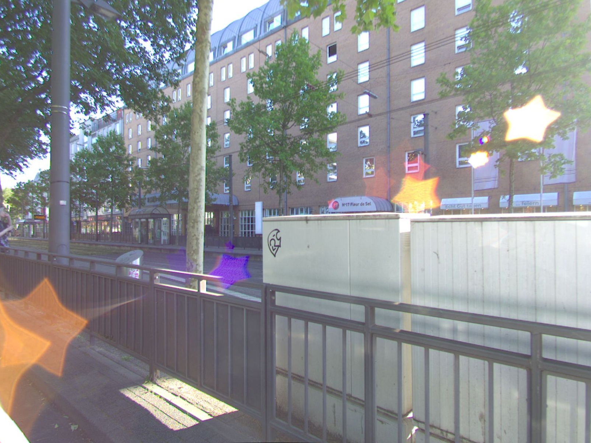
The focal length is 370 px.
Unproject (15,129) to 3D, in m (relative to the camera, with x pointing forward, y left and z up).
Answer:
(18.47, 14.59, 4.65)

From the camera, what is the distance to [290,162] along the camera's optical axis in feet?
61.1

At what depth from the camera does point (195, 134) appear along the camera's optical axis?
148 inches

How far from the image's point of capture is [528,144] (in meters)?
11.3

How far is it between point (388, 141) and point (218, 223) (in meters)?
23.9

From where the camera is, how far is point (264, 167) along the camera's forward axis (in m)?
20.7

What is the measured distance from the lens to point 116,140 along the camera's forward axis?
127 feet

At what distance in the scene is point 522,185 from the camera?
24900 mm

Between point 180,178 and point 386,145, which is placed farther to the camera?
point 386,145

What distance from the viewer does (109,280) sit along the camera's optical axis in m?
9.59

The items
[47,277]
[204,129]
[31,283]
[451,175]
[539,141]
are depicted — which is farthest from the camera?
[451,175]

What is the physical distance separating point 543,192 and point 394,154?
10.6 meters

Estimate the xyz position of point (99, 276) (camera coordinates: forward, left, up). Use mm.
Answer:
(10127, 5509, -1506)

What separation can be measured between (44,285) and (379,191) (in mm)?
28644

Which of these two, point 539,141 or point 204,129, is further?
point 539,141

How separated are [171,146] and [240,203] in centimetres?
1735

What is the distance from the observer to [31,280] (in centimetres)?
565

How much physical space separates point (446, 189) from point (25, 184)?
72.8 m

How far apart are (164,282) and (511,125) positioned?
1218cm

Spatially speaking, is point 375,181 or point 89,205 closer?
point 375,181

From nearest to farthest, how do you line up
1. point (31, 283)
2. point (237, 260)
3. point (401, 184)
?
point (31, 283) < point (237, 260) < point (401, 184)

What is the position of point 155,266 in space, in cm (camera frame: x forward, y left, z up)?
(1600, 621, -193)

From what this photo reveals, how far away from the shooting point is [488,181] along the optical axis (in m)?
21.9
